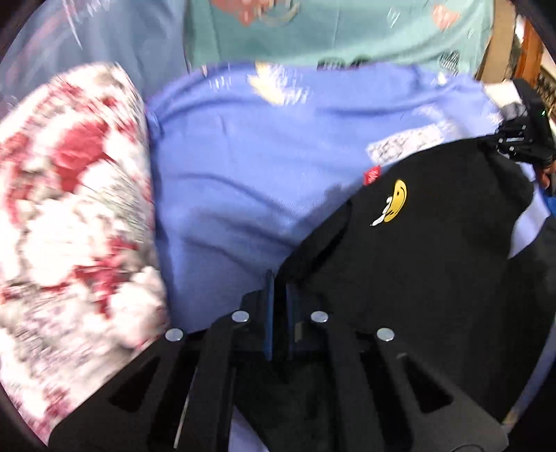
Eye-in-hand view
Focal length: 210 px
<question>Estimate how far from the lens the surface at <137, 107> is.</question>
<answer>191 millimeters</answer>
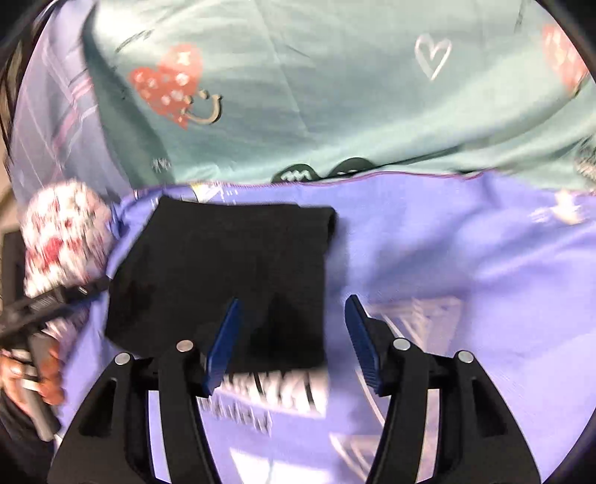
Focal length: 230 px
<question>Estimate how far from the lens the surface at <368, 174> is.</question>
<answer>254 millimeters</answer>
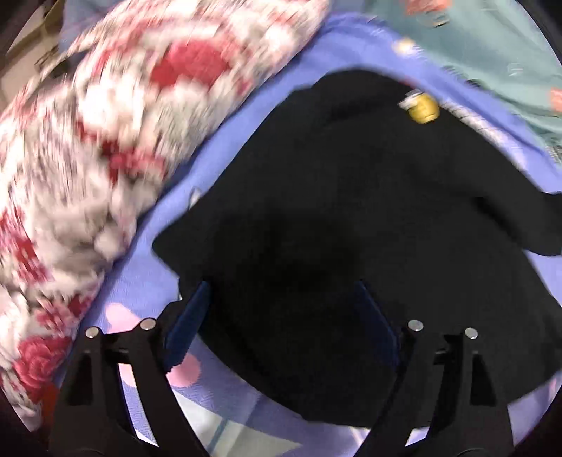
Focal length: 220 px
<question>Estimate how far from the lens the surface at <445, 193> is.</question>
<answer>174 millimeters</answer>
